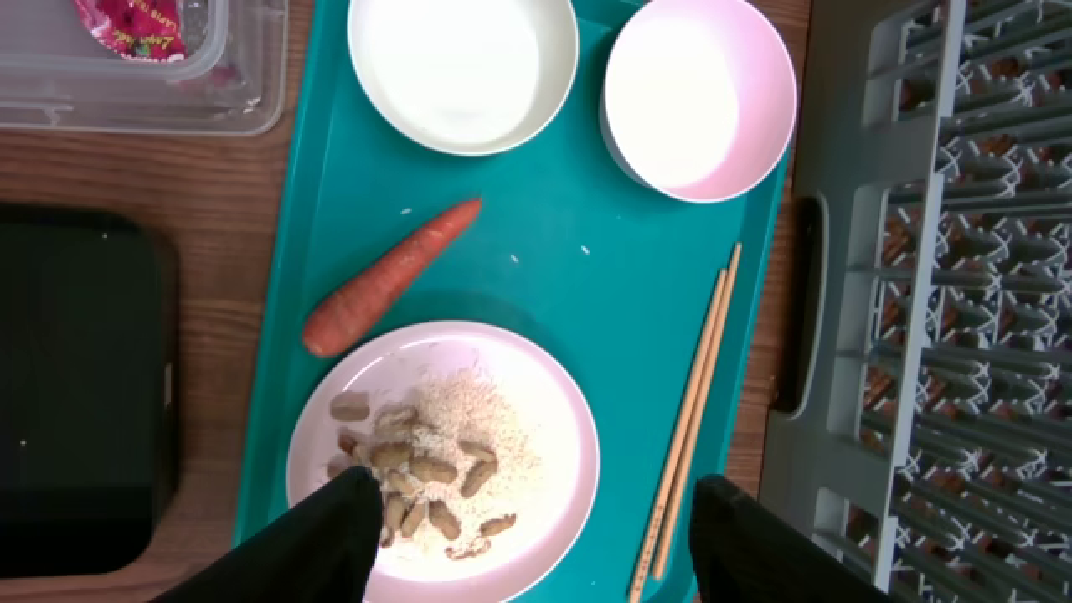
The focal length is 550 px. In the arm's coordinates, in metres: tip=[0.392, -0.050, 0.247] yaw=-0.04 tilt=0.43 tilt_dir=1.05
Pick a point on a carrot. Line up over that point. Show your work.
Carrot: at (352, 310)
Where the gripper would land: (453, 331)
Gap right in the image ~ -0.056 m
Gap up in the image ~ 0.013 m
Image right, in the arm's axes = (cos(yaw), sin(yaw)) = (cos(-0.04), sin(-0.04)) = (0.999, -0.040)
Image up, in the arm's axes = (-sin(yaw), cos(yaw)) = (0.040, 0.999)
Move = gap right * image right + gap up * image up = -0.056 * (0.999, -0.040) + 0.013 * (0.040, 0.999) = (-0.055, 0.015) m
New position = tip + move = (0.392, -0.050) + (-0.055, 0.015) = (0.337, -0.035) m
Distance to move = sqrt((-0.055)**2 + 0.015**2) = 0.057 m
Lined up before moving (within 0.02 m)? 0.057 >= 0.02, so no
